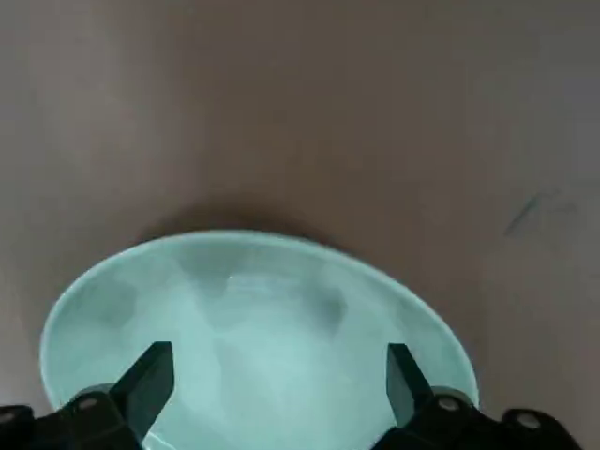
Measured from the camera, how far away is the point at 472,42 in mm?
118

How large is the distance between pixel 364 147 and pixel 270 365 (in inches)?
4.70

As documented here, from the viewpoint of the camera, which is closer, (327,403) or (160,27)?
(160,27)

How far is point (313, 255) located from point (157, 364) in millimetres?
70

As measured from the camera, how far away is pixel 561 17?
0.113 meters

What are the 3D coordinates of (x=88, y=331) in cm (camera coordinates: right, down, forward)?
(-9.1, 4.3, 15.4)

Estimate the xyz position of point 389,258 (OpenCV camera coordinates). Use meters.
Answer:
(0.038, 0.012, 0.158)

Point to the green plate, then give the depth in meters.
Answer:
(273, 320), 0.173 meters

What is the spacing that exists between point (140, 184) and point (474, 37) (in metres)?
0.135

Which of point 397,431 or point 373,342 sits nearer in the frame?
point 397,431

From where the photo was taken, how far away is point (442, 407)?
0.094m

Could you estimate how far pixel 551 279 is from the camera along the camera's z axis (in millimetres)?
156

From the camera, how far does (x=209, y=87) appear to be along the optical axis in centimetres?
13.1

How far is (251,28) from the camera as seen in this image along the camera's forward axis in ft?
0.397

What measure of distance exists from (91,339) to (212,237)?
75 mm

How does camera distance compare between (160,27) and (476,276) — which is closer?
(160,27)

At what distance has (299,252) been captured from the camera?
14.9 cm

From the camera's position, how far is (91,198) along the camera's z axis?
0.512 feet
